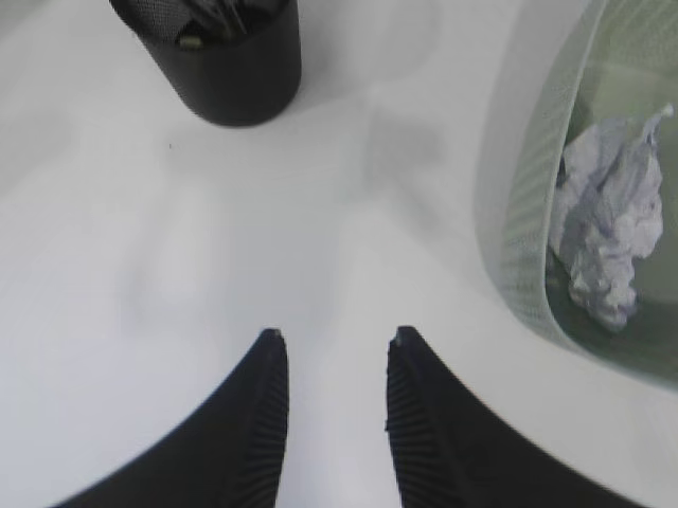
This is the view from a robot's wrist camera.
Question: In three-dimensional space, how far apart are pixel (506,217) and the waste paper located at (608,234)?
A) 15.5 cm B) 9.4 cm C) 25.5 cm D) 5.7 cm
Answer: D) 5.7 cm

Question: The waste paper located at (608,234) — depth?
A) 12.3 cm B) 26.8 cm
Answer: B) 26.8 cm

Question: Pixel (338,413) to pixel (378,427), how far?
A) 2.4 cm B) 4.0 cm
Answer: A) 2.4 cm

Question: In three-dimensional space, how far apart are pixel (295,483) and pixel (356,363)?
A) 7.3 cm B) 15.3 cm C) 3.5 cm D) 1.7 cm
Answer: A) 7.3 cm

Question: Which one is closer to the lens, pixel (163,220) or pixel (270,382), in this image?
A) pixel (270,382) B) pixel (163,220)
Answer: A) pixel (270,382)

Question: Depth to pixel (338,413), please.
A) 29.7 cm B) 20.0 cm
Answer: A) 29.7 cm

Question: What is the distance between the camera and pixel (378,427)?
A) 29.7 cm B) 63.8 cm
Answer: A) 29.7 cm

